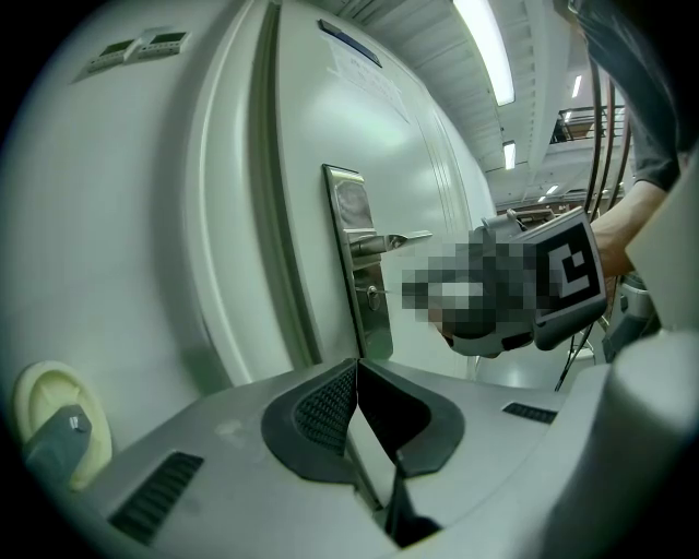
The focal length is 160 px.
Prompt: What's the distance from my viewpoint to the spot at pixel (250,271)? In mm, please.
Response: 157 millimetres

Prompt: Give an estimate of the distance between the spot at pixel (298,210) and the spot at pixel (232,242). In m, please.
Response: 0.081 metres

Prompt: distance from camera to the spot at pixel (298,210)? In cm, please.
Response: 17.7 centimetres

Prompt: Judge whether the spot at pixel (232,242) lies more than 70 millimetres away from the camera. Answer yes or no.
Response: yes

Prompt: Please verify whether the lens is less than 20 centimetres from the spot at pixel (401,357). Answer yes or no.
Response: no

